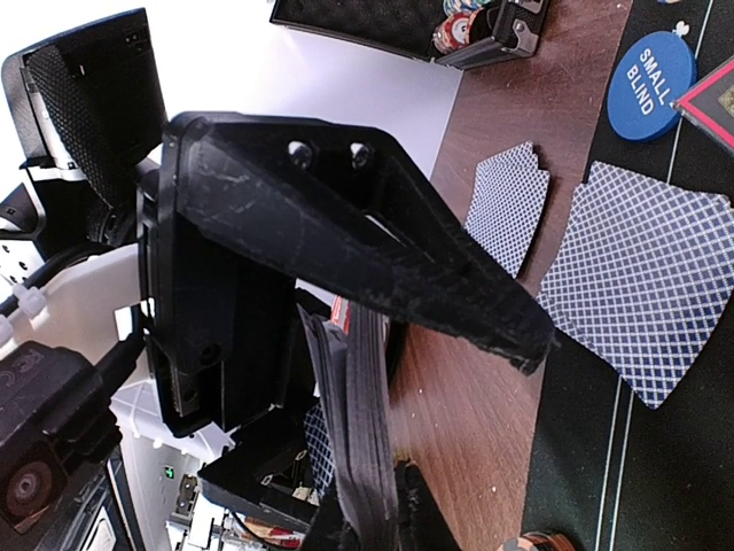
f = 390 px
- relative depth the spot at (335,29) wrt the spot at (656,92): 11.7 in.
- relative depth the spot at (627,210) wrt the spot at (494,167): -5.2 in.
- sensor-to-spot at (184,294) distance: 3.4 in.
